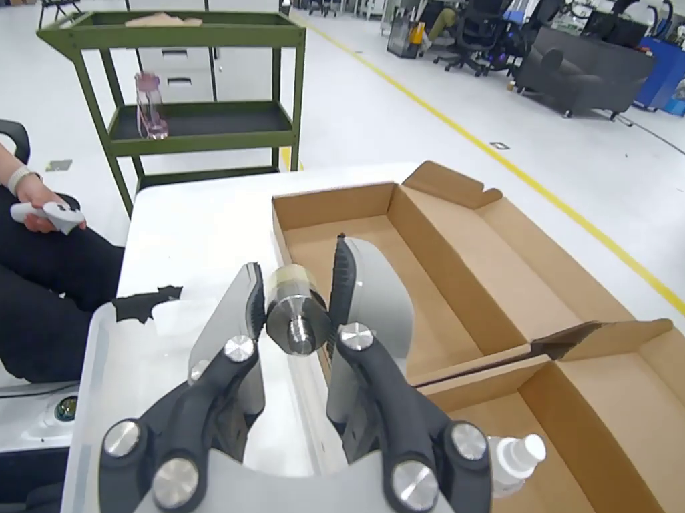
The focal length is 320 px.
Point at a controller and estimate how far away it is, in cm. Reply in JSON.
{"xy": [51, 215], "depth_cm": 59.0}
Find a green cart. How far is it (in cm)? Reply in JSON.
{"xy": [200, 141], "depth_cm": 108.7}
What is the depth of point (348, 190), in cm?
51.1
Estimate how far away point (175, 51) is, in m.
1.601
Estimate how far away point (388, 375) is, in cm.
7.9
